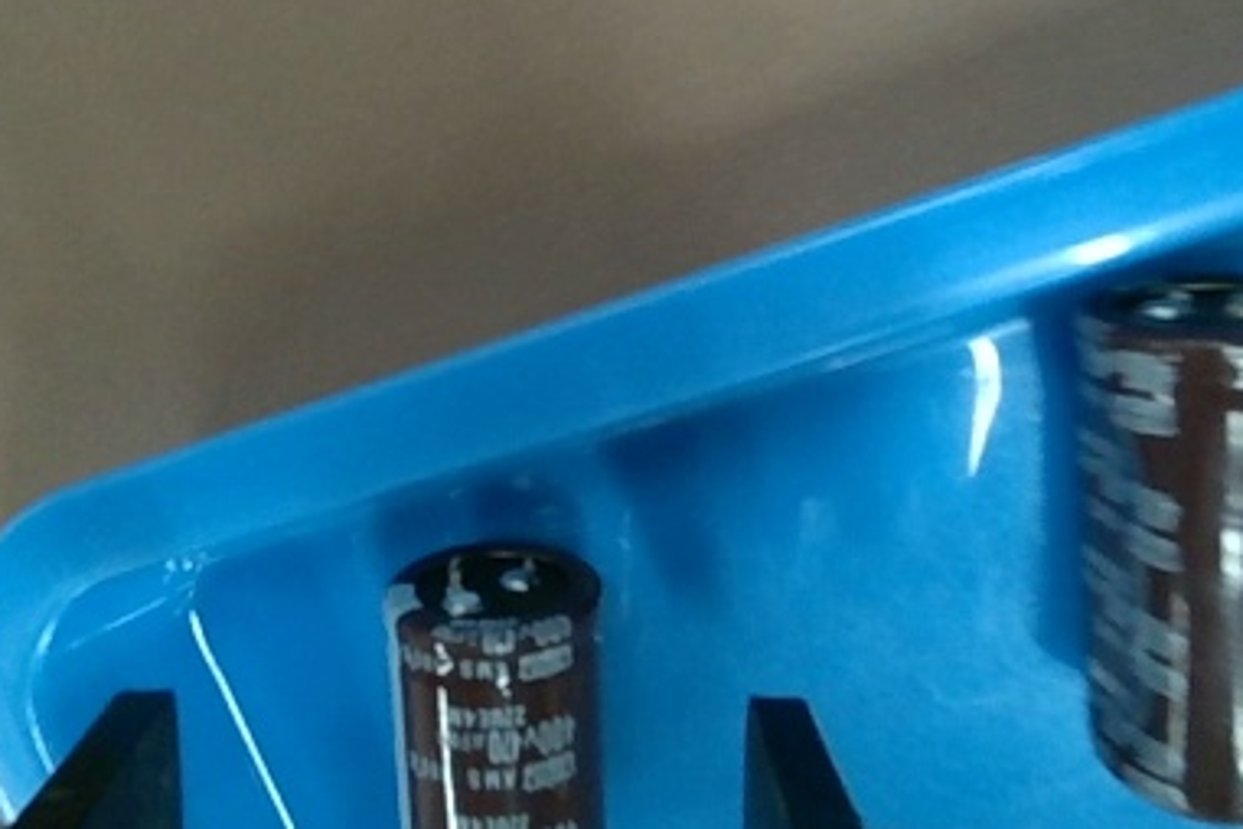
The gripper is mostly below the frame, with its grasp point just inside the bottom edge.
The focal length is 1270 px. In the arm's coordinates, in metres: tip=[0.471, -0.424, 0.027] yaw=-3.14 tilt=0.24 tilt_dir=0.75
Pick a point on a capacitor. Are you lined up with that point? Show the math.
Capacitor: pixel (497, 729)
Spot straight below the gripper: (467, 769)
Error right in the picture ≈ 0.004 m
Error up in the picture ≈ 0.006 m
Picture right, in the arm's axes = (cos(yaw), sin(yaw)) = (cos(-3.14), sin(-3.14)) = (-1.000, -0.002)
Picture up, in the arm's axes = (-sin(yaw), cos(yaw)) = (0.002, -1.000)
Move = error right * picture right + error up * picture up = 0.004 * (-1.000, -0.002) + 0.006 * (0.002, -1.000) = (-0.004, -0.006) m
Target = tip + move = (0.471, -0.424) + (-0.004, -0.006) = (0.467, -0.430) m
Length of the move = sqrt((-0.004)^2 + (-0.006)^2) = 0.007 m
Lined up (within 0.02 m)? 0.007 < 0.02, so yes
